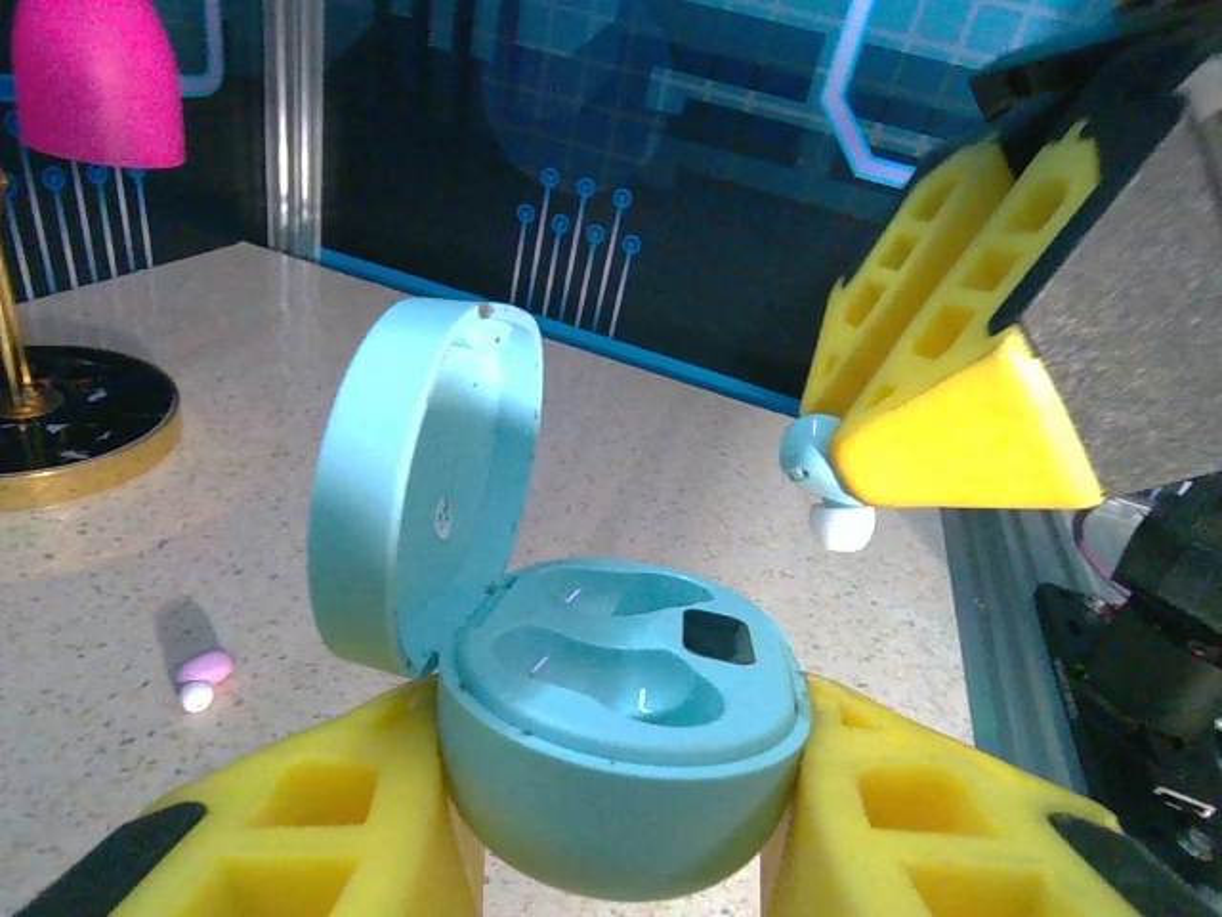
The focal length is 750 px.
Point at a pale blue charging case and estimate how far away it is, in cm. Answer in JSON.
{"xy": [604, 730], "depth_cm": 6.4}
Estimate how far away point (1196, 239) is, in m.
0.103
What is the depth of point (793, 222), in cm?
65.3
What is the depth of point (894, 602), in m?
0.458
